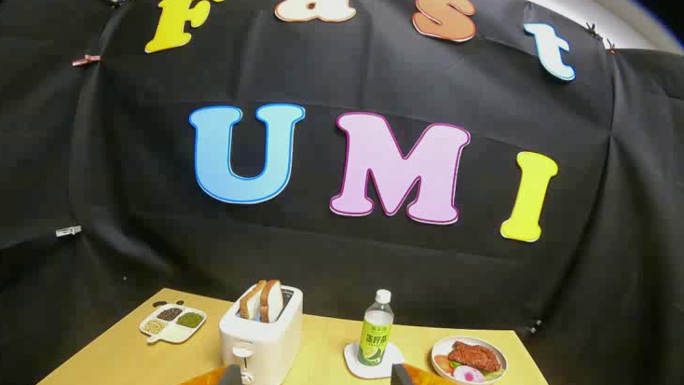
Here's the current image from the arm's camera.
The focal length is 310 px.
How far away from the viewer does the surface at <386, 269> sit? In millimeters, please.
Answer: around 823 mm
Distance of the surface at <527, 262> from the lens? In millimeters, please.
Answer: around 804 mm
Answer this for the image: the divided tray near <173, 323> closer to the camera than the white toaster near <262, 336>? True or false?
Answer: false
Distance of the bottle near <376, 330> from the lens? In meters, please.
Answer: around 0.543 m
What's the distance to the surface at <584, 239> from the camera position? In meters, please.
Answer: around 0.779 m
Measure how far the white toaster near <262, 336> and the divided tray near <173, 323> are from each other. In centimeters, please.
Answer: around 37.8 cm
